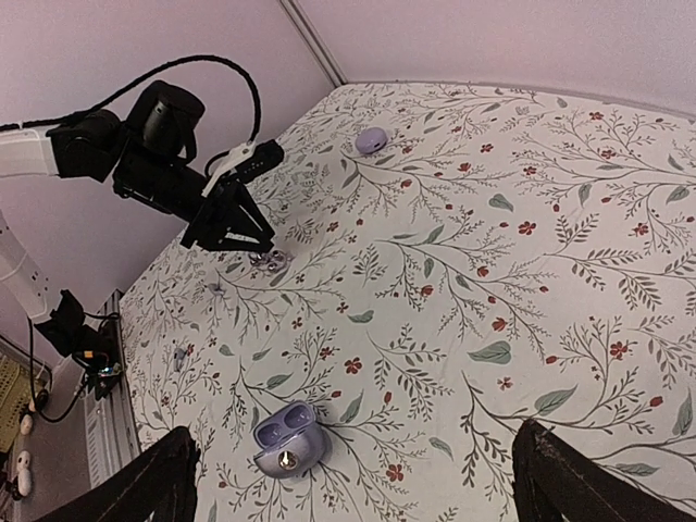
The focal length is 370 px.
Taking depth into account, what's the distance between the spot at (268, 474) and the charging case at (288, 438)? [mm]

39 mm

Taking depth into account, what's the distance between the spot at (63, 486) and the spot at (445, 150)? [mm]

782 mm

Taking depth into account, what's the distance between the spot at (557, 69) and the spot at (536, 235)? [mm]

282 mm

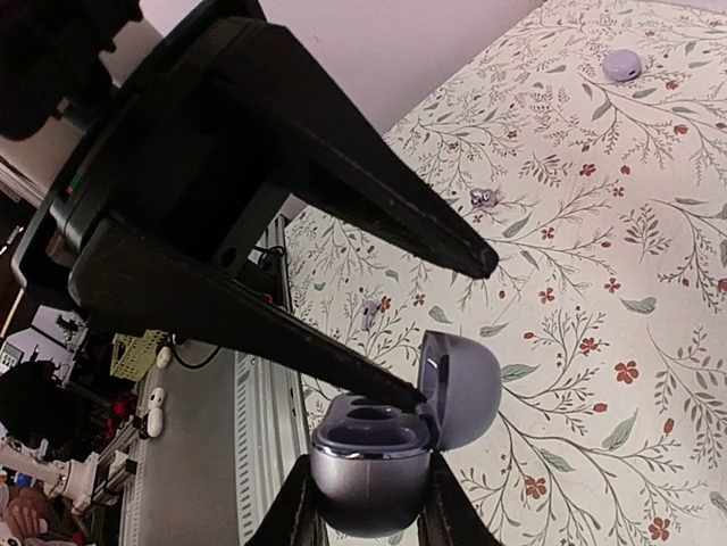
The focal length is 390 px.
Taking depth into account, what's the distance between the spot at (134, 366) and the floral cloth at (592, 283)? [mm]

1011 mm

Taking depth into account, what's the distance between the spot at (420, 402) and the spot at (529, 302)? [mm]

246 mm

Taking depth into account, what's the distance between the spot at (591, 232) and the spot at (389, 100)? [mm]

503 mm

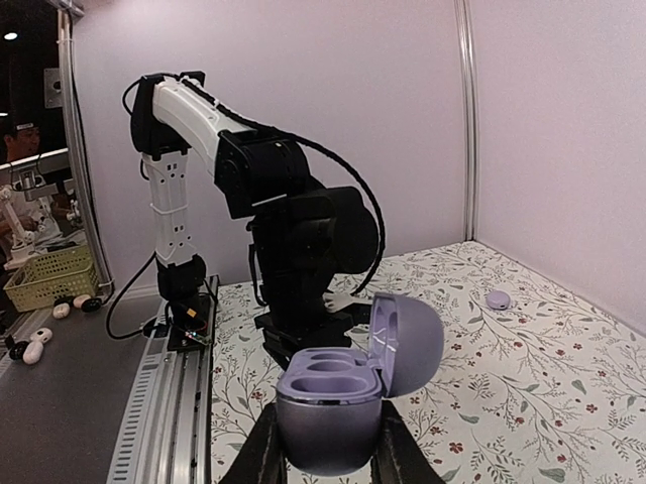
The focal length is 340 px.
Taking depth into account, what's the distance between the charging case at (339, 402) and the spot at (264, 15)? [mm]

833 mm

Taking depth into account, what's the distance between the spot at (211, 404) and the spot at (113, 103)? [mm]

675 mm

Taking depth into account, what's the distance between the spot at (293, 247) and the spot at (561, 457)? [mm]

379 mm

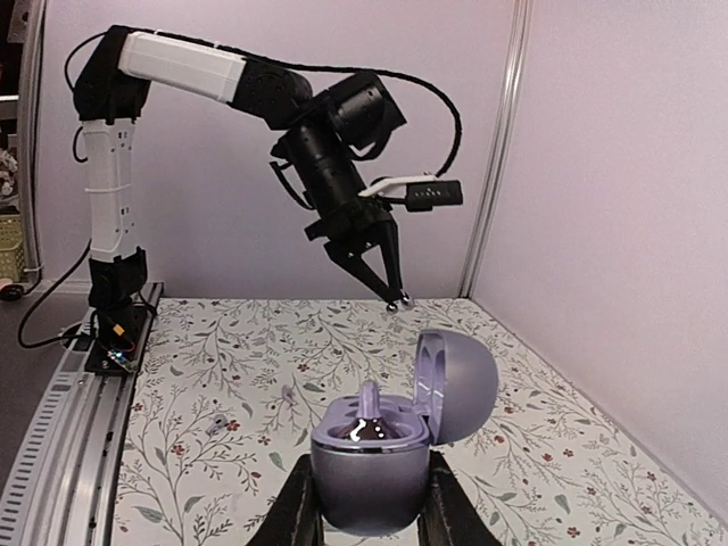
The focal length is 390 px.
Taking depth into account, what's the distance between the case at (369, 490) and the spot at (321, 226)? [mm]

301 mm

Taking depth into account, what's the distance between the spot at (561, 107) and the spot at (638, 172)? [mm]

237 mm

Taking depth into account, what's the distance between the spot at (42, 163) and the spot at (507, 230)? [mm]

1008 mm

